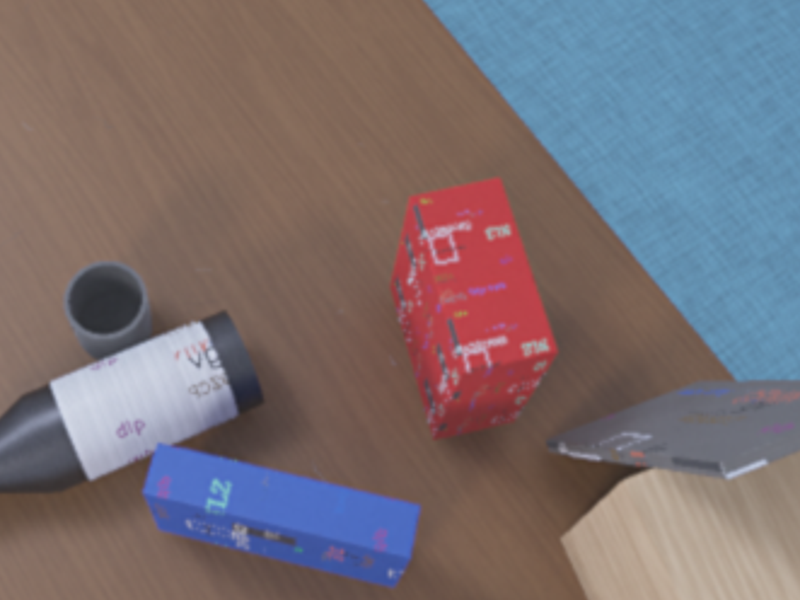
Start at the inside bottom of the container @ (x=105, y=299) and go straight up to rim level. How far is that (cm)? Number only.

4.1

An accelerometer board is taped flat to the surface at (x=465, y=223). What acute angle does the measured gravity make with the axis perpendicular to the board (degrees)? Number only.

0

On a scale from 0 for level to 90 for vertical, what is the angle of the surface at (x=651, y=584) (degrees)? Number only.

90

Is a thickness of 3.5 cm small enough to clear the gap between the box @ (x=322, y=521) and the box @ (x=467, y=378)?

Yes

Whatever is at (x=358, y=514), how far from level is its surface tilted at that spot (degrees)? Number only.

0

